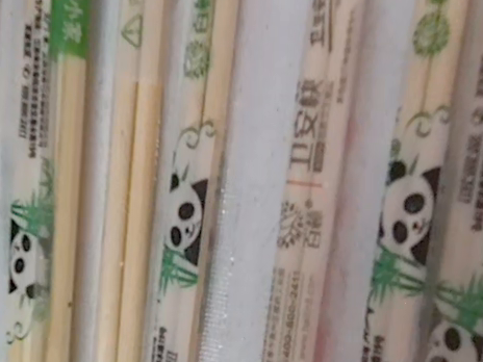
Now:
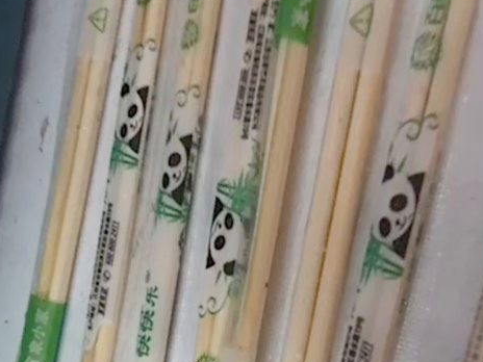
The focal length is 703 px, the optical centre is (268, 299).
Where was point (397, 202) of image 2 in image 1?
[184, 210]
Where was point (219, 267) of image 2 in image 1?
[21, 291]
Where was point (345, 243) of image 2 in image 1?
[141, 255]
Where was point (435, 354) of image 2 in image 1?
[236, 355]
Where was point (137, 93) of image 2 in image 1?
out of view
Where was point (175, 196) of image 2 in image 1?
out of view
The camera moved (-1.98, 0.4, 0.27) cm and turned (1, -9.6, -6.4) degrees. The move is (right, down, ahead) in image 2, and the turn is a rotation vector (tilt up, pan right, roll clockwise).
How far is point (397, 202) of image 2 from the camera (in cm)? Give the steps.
In image 1: (184, 210)
Lens distortion: small, but non-square pixels can throw off triangulation
Estimated depth: about 16.3 cm
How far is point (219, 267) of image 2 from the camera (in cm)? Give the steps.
In image 1: (21, 291)
Lens distortion: small
Without the rotation = (21, 291) rotated by (-1, 9.6, 6.4) degrees = (149, 283)
Disparity in x = 149 - 219 = -70 px
Pixels from centre = 149 - 268 = -119 px
Depth = (focal length * move right - pixels from centre * move ahead) / disparity = (703 * (-1.98) - (-119) * 0.27) / (-70) = (-1391.94 - (-32.13)) / (-70) = -1359.81 / (-70) = 19.4 cm
